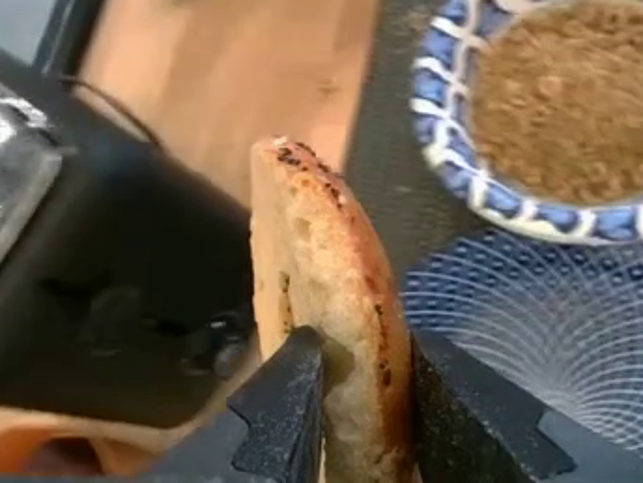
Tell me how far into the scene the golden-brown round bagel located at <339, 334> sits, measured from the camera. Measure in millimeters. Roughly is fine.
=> 105 millimeters
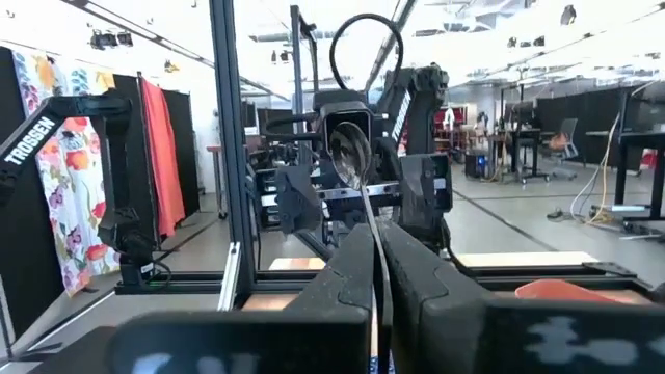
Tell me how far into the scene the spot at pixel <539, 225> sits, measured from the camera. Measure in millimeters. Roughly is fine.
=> 3512 millimeters
